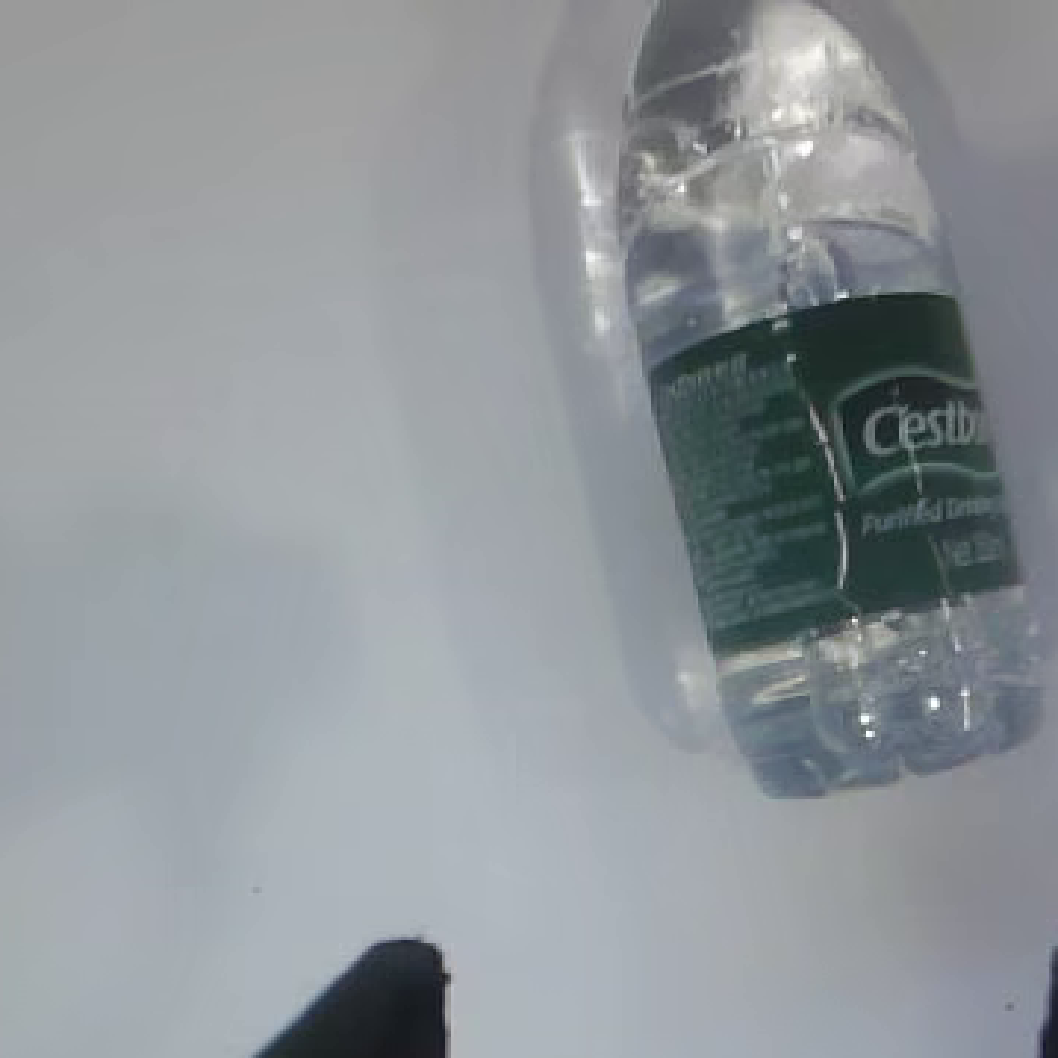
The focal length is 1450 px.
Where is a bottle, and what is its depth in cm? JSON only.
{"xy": [791, 287], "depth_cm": 24.5}
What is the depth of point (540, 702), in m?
0.298
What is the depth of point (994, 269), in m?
0.301
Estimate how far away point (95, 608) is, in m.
0.296
